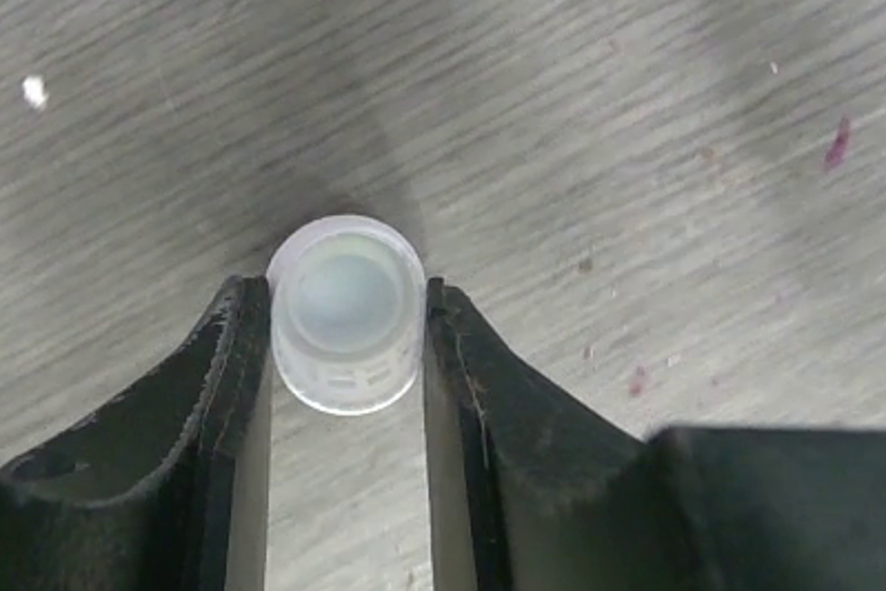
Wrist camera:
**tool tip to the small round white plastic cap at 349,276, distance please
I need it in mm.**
6 millimetres

